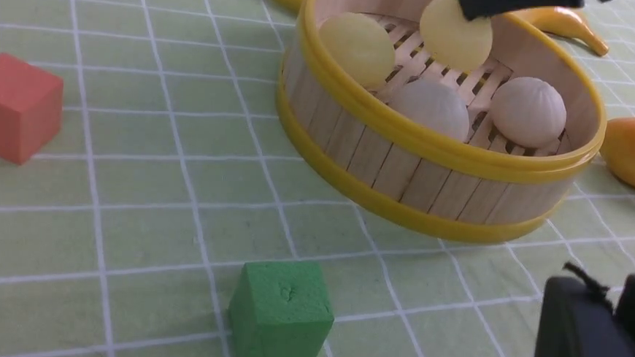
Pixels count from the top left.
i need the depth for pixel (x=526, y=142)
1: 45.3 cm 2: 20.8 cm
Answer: 1
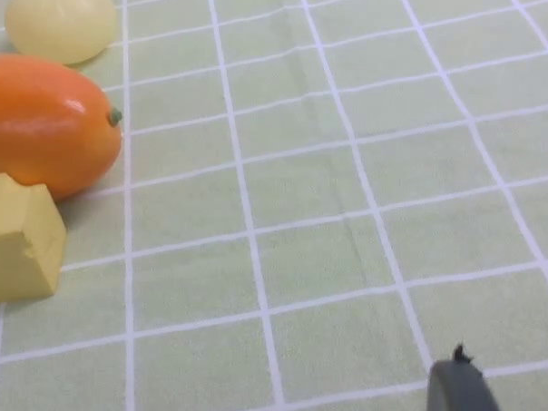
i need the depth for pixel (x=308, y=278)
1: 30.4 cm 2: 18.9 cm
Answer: 1
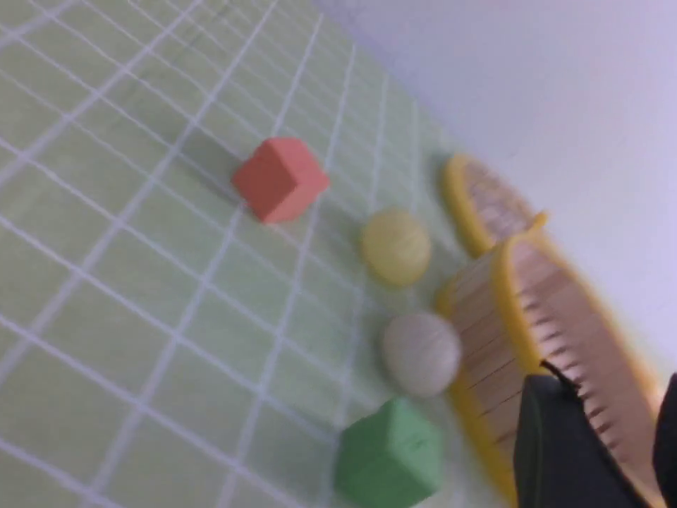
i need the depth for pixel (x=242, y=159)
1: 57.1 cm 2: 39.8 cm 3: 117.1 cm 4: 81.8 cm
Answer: 2
